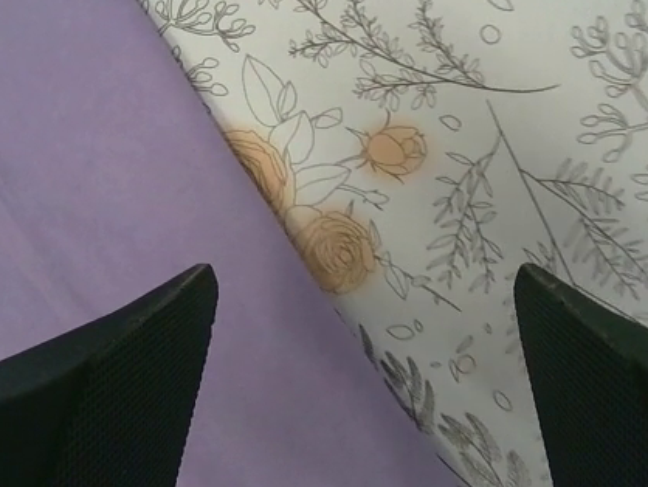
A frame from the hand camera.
Q1. How far away does pixel [45, 405] sit from the point where this was shot?
A1. The distance from the camera to pixel [45, 405] comes out to 3.0 inches.

Q2. How far do you reckon pixel [160, 310] is from pixel [544, 163]?
A2. The distance of pixel [160, 310] from pixel [544, 163] is about 5.1 inches.

Q3. Distance of pixel [160, 310] from the lens?
A3. By my estimate, pixel [160, 310] is 4.5 inches from the camera.

Q4. Could you check which is nearer to the camera, pixel [414, 58] or pixel [8, 283]?
A4. When pixel [414, 58] and pixel [8, 283] are compared by distance to the camera, the closer is pixel [414, 58].

